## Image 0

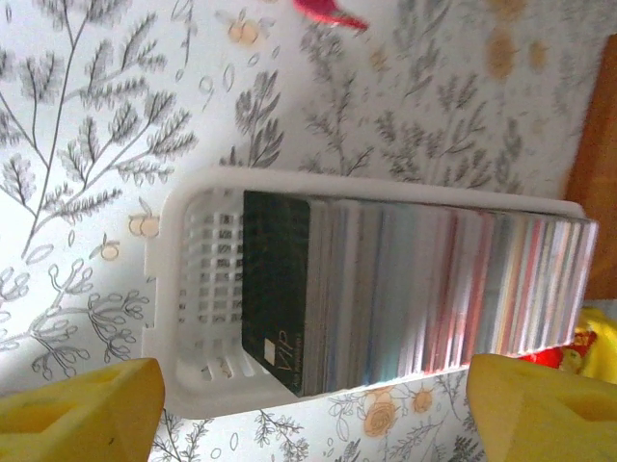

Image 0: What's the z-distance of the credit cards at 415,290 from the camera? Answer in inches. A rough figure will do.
7 inches.
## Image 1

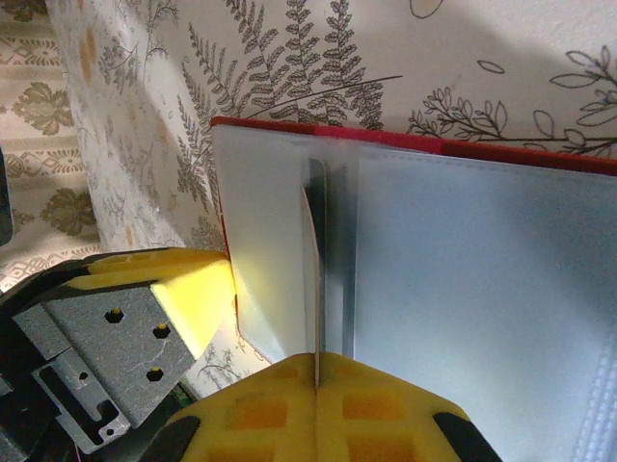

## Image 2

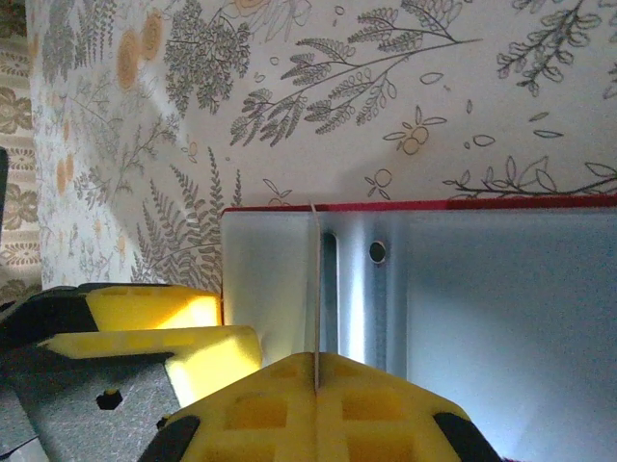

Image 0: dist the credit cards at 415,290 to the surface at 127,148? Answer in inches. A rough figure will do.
6 inches.
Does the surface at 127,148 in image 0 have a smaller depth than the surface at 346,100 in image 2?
No.
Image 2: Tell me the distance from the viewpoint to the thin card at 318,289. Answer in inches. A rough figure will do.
5 inches.
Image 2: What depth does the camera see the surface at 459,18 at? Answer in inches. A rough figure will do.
4 inches.
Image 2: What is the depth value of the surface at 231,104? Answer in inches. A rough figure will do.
7 inches.
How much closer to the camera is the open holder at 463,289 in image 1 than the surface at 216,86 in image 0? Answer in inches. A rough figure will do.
4 inches.
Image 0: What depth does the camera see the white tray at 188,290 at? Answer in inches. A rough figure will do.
7 inches.
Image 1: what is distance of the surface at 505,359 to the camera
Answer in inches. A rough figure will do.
3 inches.
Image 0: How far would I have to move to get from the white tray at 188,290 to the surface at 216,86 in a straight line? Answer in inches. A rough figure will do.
4 inches.
